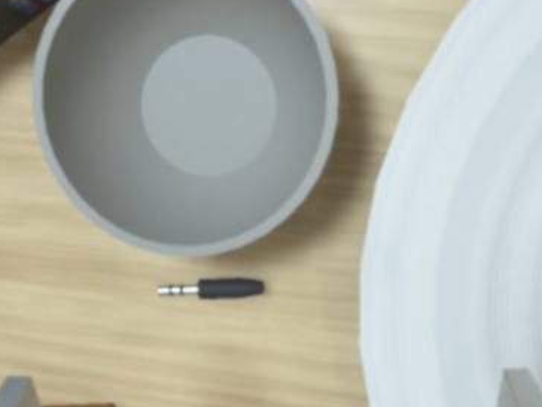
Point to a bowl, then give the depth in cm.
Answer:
[185, 96], 19.8 cm

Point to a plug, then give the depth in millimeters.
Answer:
[216,288], 200 millimeters

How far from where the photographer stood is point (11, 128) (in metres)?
0.214

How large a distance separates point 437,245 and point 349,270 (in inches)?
1.29

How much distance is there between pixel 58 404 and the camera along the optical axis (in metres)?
0.221

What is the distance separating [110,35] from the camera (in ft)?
0.620

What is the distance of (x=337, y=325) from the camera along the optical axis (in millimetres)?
201

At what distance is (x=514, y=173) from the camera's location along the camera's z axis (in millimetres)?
177

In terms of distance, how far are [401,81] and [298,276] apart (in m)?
0.069

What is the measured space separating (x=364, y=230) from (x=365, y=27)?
62 millimetres

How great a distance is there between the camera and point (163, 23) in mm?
193

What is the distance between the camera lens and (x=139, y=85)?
200mm

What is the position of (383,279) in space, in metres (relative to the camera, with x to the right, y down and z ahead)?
(0.031, 0.021, 0.174)

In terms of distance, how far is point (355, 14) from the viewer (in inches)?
7.51

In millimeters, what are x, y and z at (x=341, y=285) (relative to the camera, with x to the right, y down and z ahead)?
(23, 26, 199)
